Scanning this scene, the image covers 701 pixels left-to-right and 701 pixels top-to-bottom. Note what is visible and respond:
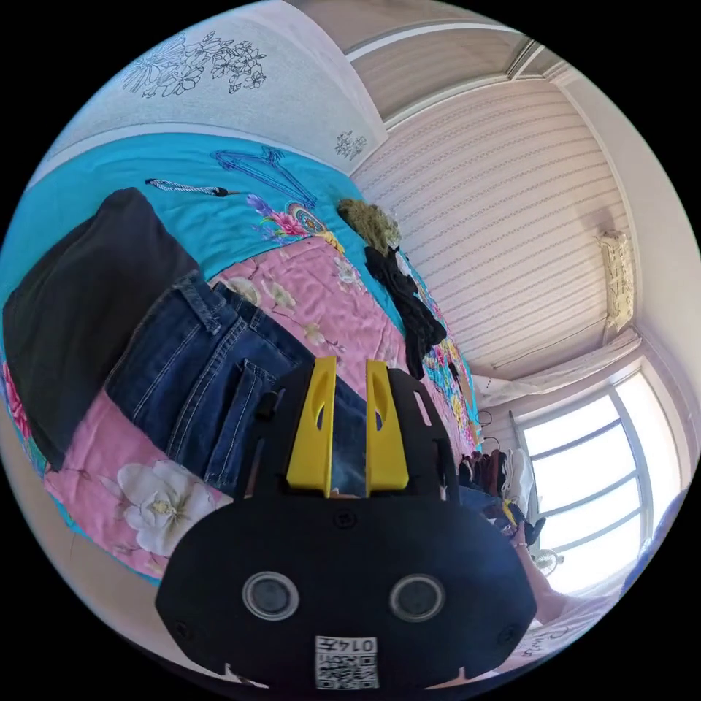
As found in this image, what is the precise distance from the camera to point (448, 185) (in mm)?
1106

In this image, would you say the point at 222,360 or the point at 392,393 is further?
the point at 222,360

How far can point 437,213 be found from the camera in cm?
126.7

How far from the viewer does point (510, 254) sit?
4.101 feet

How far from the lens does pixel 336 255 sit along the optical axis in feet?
1.919

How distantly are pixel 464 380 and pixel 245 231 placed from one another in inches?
64.46

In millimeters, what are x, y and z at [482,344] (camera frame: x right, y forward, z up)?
(1282, 1811, 133)

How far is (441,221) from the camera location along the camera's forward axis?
4.246 ft

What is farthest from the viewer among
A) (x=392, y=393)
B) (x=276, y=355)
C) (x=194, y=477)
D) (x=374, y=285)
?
(x=374, y=285)

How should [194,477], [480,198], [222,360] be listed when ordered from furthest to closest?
[480,198] → [222,360] → [194,477]

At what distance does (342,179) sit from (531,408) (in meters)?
2.611

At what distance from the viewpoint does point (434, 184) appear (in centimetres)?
113.8

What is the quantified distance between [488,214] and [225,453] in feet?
6.289

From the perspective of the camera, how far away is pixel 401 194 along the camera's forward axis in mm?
1256

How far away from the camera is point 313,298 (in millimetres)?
423

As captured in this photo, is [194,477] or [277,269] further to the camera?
[277,269]

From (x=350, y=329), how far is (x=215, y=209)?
40.1 cm

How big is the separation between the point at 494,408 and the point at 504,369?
436 mm

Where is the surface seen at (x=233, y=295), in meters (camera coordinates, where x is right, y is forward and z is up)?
(-0.160, 0.240, 0.083)

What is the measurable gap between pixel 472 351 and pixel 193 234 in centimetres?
222.3

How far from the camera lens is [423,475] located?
6.2 centimetres

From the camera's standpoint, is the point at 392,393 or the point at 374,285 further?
the point at 374,285

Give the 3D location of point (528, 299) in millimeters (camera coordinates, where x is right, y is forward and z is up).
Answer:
(1562, 1395, 523)
